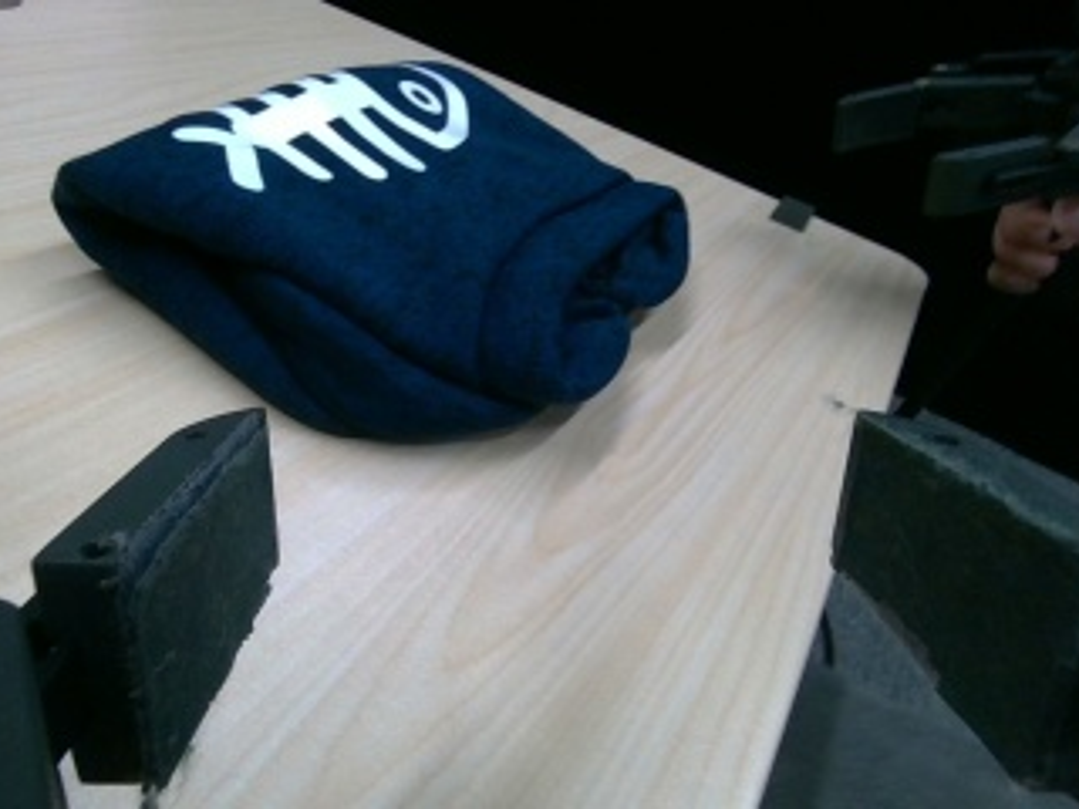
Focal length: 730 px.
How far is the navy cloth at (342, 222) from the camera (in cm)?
22.9
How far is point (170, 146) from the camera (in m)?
0.219
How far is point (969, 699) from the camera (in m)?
0.073
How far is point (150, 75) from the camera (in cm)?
37.8
